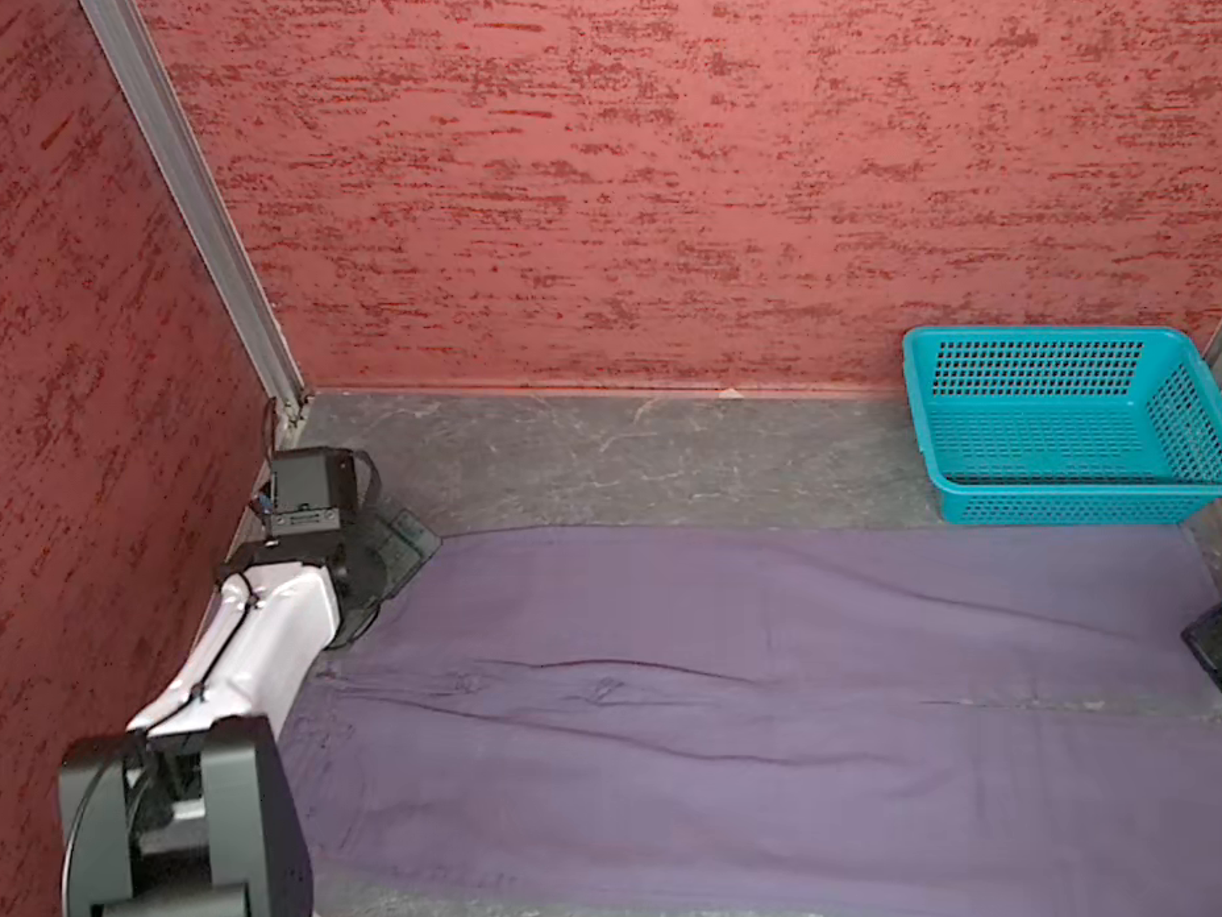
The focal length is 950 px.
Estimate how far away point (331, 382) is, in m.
1.266
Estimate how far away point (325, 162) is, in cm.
101.7
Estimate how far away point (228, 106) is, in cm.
96.6
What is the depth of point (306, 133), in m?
0.990
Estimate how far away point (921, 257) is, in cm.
110.3
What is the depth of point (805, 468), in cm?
117.5
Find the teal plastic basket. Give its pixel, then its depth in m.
(1025, 424), 1.213 m
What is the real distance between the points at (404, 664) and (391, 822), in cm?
16.0
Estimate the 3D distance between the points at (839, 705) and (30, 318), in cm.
80.5
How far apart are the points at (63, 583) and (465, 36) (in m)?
0.616
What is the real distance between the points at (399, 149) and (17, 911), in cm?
77.5
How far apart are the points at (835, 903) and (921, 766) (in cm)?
16.0
